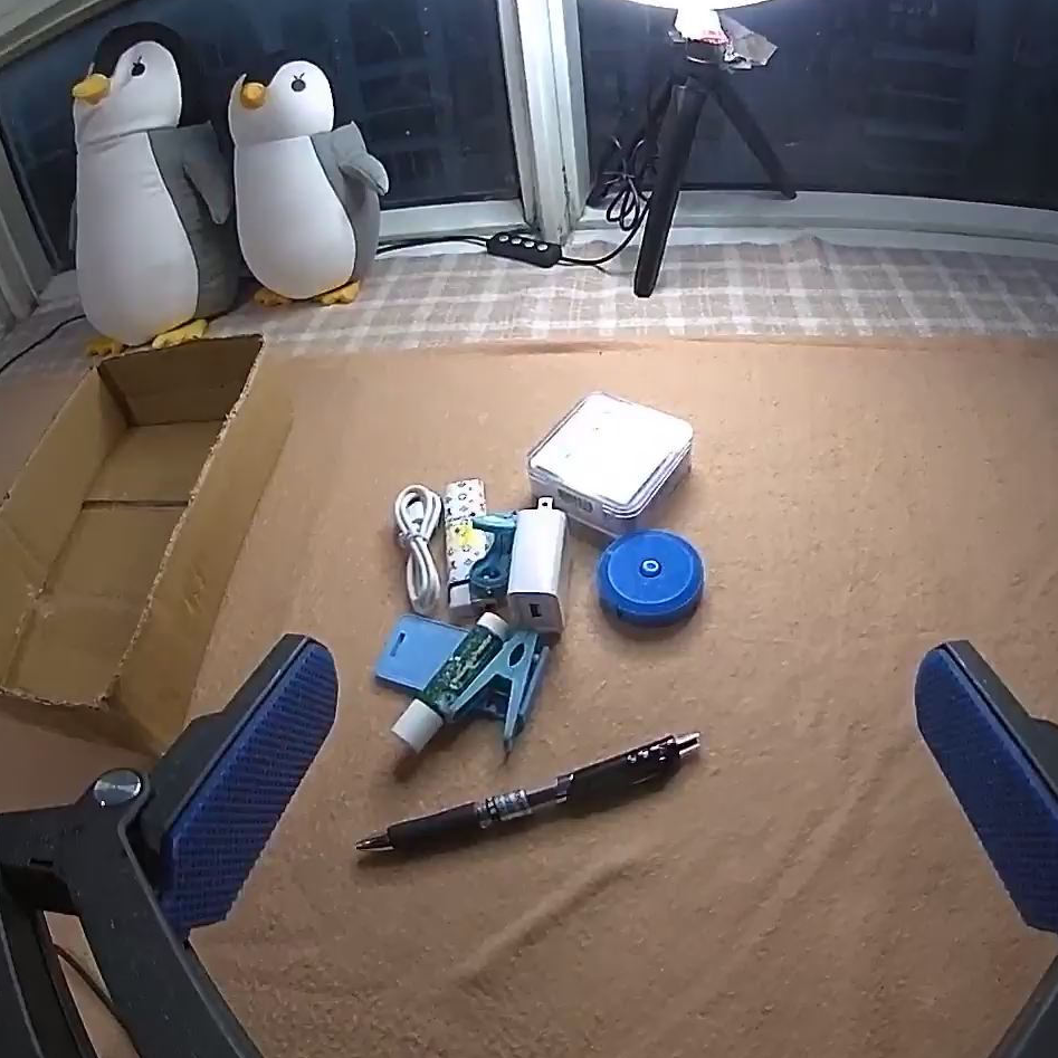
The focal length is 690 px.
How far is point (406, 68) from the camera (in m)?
0.520
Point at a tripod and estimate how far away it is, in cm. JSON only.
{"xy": [704, 78], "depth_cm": 44.2}
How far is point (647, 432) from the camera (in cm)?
36.7
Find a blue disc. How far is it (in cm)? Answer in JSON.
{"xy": [648, 578], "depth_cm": 31.5}
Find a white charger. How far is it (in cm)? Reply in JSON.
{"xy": [536, 568], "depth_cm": 29.6}
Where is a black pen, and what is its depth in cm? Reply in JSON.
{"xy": [622, 774], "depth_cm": 25.0}
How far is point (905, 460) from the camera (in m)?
0.374
